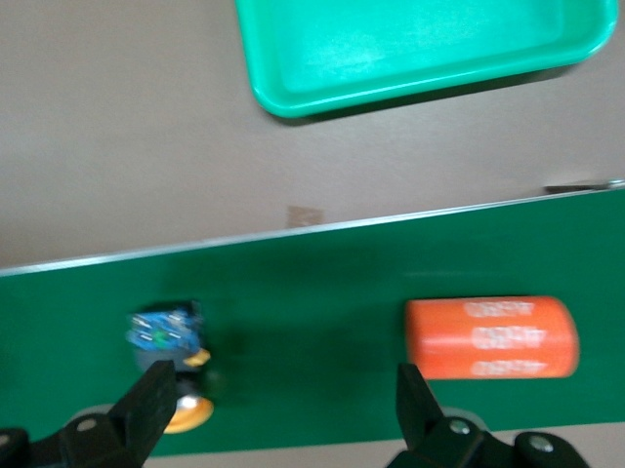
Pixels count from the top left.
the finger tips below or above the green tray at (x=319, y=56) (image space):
Below
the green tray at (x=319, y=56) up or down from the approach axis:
Up
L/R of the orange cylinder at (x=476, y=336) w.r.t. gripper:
Right
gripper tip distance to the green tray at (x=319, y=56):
0.237 m
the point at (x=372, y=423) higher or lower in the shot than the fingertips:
Lower
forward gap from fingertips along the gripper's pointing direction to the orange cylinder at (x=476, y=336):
0.048 m
